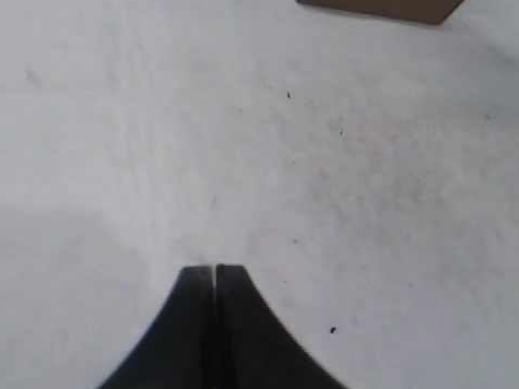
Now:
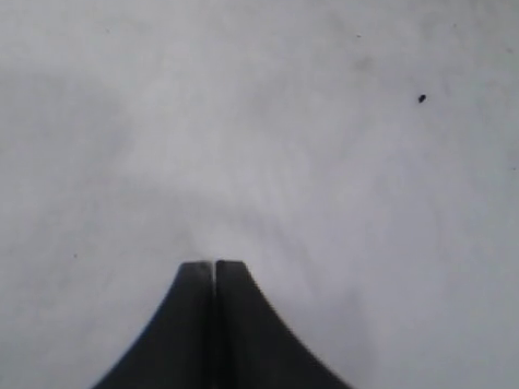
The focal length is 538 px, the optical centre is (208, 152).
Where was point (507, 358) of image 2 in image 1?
out of view
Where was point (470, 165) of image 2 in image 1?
[365, 375]
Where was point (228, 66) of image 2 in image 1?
hidden
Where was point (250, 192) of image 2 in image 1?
out of view
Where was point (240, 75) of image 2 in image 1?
hidden
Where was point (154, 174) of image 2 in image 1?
out of view
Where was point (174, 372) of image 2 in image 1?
on the gripper
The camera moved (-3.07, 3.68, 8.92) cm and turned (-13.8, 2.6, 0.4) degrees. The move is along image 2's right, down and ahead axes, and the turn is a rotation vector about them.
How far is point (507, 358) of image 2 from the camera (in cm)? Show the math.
In image 1: out of view, so can't triangulate
Estimated depth ~ 17.6 cm
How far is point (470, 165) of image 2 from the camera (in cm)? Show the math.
In image 1: (365, 375)
Lens distortion: small
Without the rotation = (365, 375) rotated by (13.8, -2.6, -0.4) degrees = (331, 232)
Disparity in x = 331 - 470 = -139 px
Pixels from centre = 331 - 208 = 123 px
Depth = (focal length * move right - pixels from centre * move ahead) / disparity = (538 * (-3.07) - 123 * 8.92) / (-139) = (-1651.66 - 1097.16) / (-139) = -2748.82 / (-139) = 19.8 cm
